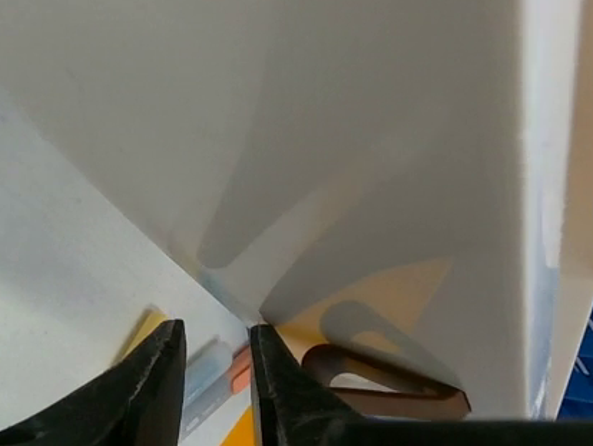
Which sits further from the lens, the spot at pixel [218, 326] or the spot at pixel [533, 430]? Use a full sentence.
Between the spot at pixel [533, 430] and the spot at pixel [218, 326], the greater distance from the camera belongs to the spot at pixel [218, 326].
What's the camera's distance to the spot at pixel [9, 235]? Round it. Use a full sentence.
From the viewpoint of this photo, the spot at pixel [9, 235] is 25 cm away.
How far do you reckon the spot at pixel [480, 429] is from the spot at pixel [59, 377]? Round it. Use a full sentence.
The real-world distance between the spot at pixel [480, 429] and the spot at pixel [59, 377] is approximately 30 cm.
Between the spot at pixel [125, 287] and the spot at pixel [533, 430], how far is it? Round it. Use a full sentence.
The estimated distance from the spot at pixel [125, 287] to the spot at pixel [533, 430] is 31 cm.
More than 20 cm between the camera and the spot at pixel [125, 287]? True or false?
true
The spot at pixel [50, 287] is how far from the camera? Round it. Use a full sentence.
Seen from the camera, the spot at pixel [50, 287] lies at a depth of 27 cm.
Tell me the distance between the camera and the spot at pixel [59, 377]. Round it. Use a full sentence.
The camera sees the spot at pixel [59, 377] at a depth of 29 cm.
